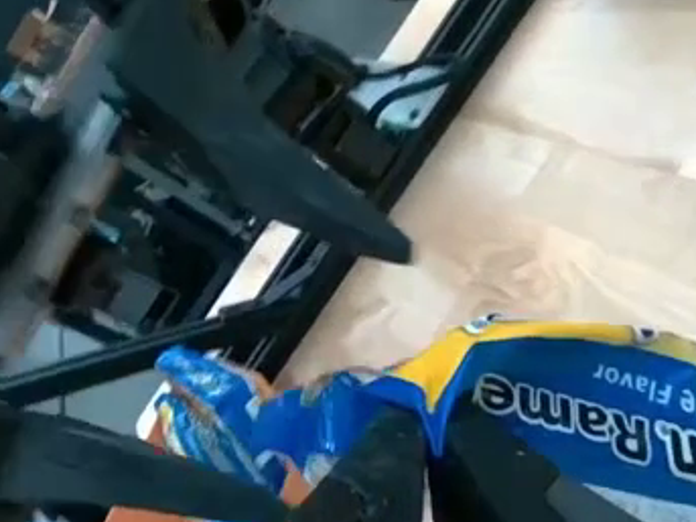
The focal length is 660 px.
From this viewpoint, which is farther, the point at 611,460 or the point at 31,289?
the point at 31,289

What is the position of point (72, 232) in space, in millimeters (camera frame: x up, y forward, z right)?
(7, 164, -69)

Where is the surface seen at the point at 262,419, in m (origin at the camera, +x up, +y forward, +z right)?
(-0.084, 0.343, -0.045)

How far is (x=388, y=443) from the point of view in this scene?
8.1 centimetres

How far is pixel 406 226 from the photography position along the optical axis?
19.02 inches

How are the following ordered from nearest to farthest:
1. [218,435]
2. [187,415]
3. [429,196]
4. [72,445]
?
[72,445] < [218,435] < [187,415] < [429,196]

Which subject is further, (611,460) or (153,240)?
(153,240)

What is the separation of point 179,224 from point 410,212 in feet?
7.633

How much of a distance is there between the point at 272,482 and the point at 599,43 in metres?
0.331

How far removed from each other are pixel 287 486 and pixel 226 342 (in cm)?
16.6

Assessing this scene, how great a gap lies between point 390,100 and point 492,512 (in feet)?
1.613

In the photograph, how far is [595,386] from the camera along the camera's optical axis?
114 mm

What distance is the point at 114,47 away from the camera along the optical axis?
0.146 m

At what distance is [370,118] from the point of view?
0.506m

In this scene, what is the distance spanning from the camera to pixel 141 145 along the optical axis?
0.167m

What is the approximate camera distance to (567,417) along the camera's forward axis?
111 mm

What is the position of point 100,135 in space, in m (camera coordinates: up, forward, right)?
(0.031, 0.163, -0.061)

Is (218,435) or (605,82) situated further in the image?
(605,82)

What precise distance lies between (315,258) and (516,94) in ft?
0.621

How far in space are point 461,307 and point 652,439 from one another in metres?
0.286

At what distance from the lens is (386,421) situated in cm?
8.9

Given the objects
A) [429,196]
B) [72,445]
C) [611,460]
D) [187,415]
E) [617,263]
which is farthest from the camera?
[429,196]

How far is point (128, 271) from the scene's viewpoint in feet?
8.498
